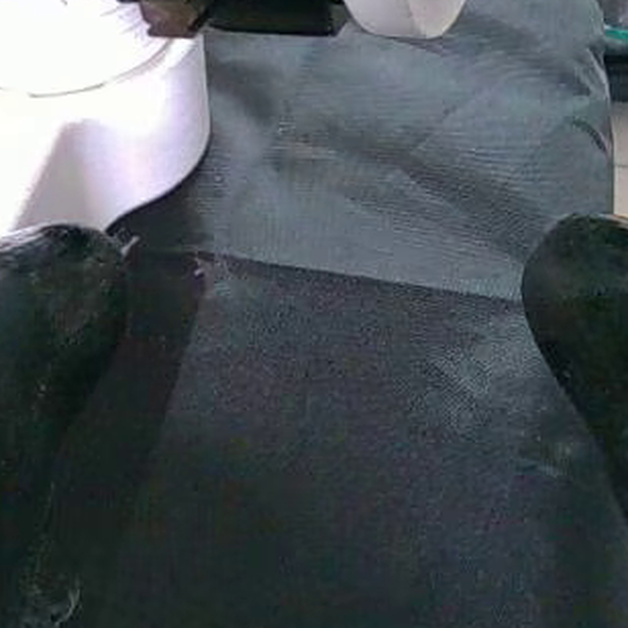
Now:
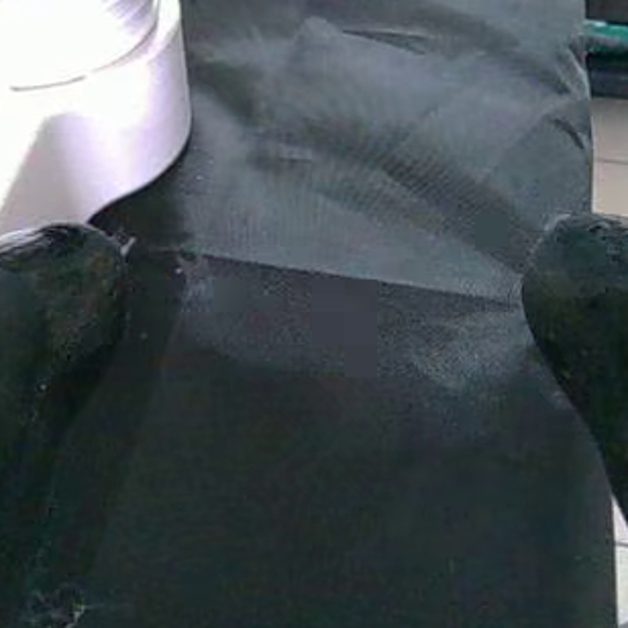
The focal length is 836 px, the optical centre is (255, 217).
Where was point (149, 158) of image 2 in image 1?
[169, 164]
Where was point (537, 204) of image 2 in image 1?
[561, 205]
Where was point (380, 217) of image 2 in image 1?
[400, 218]
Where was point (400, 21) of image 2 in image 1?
hidden
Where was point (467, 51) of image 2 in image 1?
[485, 52]
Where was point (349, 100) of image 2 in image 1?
[367, 101]
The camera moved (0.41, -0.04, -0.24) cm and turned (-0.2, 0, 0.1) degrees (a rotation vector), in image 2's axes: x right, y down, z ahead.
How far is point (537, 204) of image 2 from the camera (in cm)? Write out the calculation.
Match in image 1: (561, 205)
Lens distortion: small
Corrected for the turn = (561, 205) rotated by (0.2, 0, -0.1) degrees = (561, 202)
Disparity in x = 561 − 537 = 24 px
Pixels from centre = 561 − 255 = 306 px
Depth = (focal length × move right − pixels from centre × move ahead) / disparity = (836 × 0.41 − 306 × (-0.24)) / 24 = (342.76 − (-73.44)) / 24 = 416.2 / 24 = 17.3 cm
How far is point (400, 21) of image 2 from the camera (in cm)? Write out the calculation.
Match in image 1: hidden, so can't triangulate
Depth ≈ 22.6 cm
